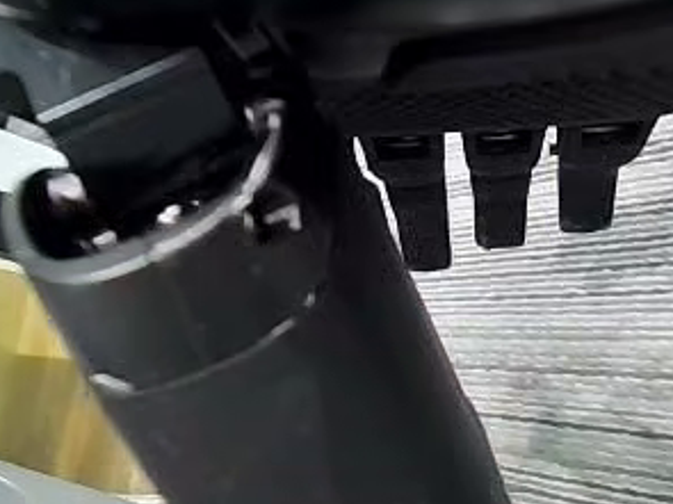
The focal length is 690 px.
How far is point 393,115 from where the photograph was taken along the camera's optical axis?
0.245 ft

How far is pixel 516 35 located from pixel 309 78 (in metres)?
0.019

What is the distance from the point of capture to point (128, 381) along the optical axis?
63mm

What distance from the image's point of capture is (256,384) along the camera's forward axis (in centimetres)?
6.2

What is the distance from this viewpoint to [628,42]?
0.202ft

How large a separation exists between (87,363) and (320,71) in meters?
0.033

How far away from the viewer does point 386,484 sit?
68mm

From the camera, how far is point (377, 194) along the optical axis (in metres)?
0.074

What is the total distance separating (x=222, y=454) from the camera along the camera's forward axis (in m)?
0.064

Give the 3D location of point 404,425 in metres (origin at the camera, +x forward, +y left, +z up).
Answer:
(0.069, -0.007, -0.018)

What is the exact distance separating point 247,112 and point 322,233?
0.012 m

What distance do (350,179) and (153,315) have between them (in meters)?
0.023

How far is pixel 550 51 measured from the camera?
0.063 meters

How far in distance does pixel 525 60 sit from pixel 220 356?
1.54 inches

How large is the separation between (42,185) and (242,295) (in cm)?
2.0

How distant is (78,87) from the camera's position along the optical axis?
0.059 m

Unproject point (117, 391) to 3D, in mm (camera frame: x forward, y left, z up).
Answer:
(64, 19, -13)

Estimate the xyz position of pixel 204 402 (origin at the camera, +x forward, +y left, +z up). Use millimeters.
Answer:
(62, 12, -13)
